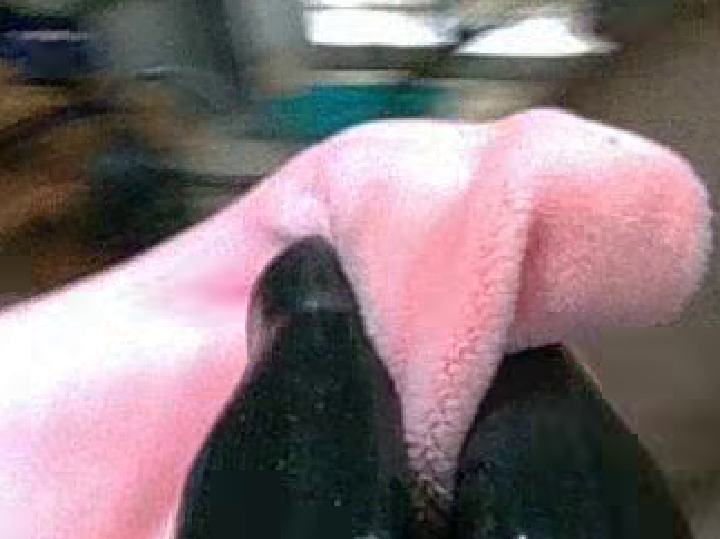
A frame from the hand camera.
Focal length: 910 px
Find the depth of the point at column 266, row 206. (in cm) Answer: 10.2 cm or so.
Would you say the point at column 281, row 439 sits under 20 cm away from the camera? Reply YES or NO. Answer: YES
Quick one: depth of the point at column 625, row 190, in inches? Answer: That's 2.8 in.
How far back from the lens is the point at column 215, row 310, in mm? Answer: Its depth is about 108 mm.
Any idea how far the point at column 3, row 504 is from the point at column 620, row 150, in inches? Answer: Somewhere around 3.2 in.
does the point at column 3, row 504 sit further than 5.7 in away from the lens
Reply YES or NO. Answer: NO
